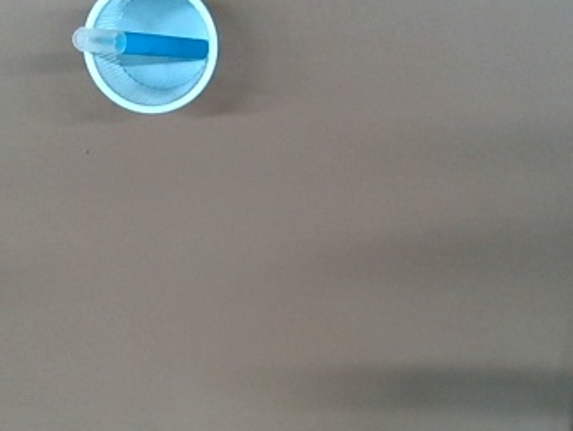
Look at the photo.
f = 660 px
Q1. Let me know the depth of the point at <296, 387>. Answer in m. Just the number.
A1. 0.63

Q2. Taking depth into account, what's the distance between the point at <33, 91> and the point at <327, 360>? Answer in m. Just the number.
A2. 0.35

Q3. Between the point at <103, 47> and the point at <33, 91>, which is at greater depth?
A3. point at <33, 91>

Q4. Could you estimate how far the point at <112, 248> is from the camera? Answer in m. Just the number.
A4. 0.57

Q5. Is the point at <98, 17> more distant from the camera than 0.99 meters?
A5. no

